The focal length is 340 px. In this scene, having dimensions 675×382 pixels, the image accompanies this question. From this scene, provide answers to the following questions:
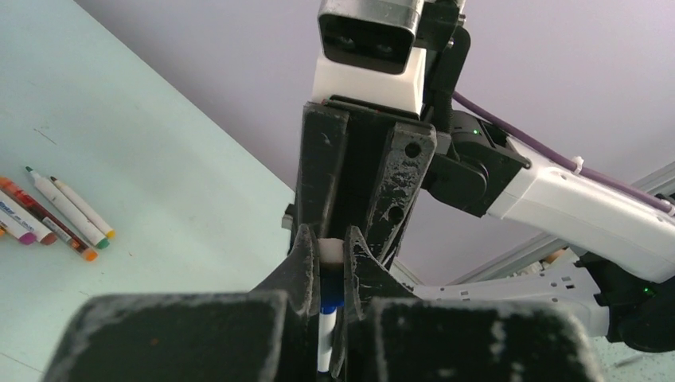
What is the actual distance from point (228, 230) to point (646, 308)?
1.561 feet

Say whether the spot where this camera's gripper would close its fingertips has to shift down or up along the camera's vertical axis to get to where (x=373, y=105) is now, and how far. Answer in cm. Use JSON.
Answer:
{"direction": "up", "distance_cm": 5.9}

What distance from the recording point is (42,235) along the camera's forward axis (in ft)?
1.040

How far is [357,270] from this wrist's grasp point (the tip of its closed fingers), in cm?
5.7

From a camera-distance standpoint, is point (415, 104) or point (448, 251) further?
point (448, 251)

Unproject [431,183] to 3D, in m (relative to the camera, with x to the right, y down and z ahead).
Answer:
(0.067, -0.006, 0.251)

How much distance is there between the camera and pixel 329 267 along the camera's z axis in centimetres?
11.3

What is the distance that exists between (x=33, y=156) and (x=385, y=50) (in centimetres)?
41.0

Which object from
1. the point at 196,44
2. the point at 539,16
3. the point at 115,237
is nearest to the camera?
the point at 115,237

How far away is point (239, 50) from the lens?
586 millimetres

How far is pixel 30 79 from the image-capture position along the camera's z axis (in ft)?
1.351

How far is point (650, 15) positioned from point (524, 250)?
16.23 inches

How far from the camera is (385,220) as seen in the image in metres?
0.177

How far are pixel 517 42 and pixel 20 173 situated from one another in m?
0.654

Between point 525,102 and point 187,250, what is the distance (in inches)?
21.85

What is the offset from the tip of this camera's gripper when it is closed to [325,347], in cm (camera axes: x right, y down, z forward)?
(-0.4, 5.4, 0.7)

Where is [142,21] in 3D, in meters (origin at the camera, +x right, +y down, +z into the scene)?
(-0.341, -0.293, 0.584)

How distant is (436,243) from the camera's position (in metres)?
0.734

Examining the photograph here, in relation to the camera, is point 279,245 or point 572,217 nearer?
point 572,217

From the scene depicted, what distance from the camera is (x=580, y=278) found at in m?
0.342

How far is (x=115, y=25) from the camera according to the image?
592 millimetres

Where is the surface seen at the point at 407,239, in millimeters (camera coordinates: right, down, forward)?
(147, 105, 742)

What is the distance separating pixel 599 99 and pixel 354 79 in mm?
557

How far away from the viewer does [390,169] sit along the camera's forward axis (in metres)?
0.166

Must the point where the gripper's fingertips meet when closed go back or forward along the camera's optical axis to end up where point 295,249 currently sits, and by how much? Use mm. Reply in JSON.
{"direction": "back", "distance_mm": 38}

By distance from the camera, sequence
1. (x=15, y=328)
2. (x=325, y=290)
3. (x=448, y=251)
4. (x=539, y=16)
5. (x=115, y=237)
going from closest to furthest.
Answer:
(x=325, y=290), (x=15, y=328), (x=115, y=237), (x=539, y=16), (x=448, y=251)

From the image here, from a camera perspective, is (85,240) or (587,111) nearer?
(85,240)
